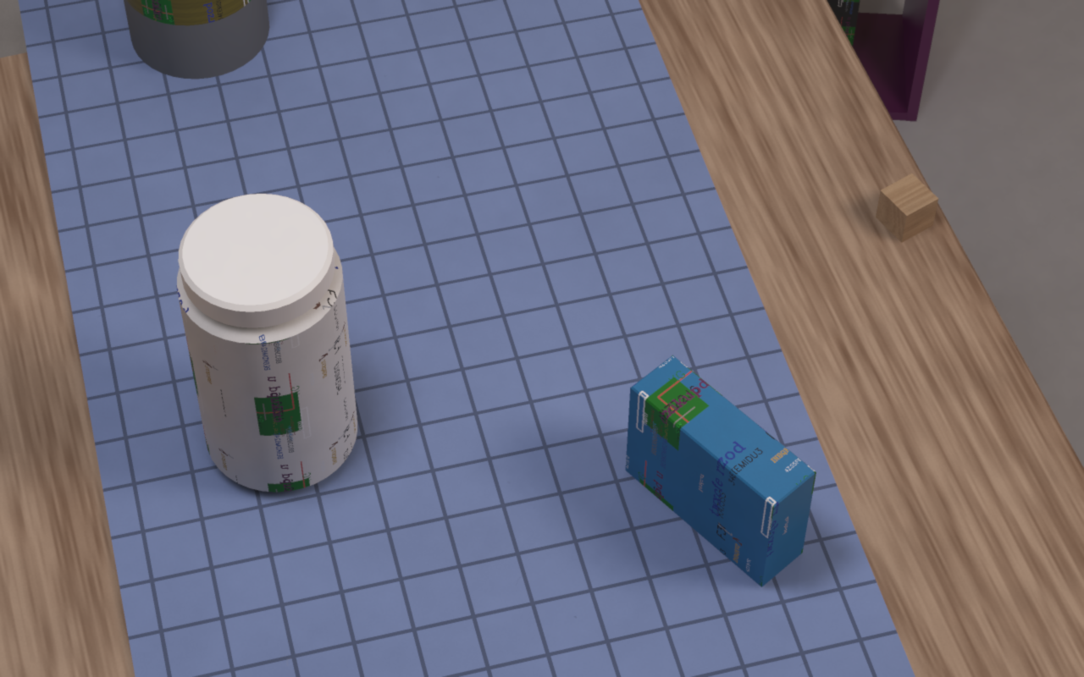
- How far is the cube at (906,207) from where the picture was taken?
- 116.4 cm.
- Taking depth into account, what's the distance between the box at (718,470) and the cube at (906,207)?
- 22.2 cm.
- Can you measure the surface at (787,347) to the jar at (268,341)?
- 28.2 cm.
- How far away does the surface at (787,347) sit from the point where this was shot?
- 113.5 cm.
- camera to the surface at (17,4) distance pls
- 148.7 cm.
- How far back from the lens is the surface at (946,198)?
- 243.5 cm.
